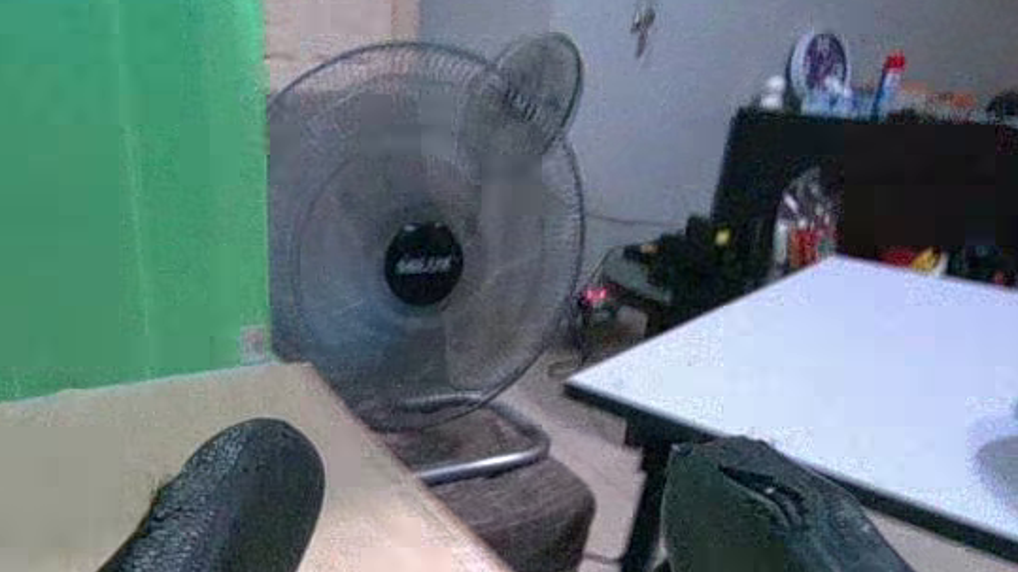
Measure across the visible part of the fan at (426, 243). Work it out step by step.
True span ≈ 43.4 cm
Endpoints: (423, 43), (429, 423)
Span in the image = sqrt((429 - 423)^2 + (423 - 43)^2) = 380 px
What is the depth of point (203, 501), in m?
0.08
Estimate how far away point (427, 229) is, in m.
0.80
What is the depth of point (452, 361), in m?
0.89
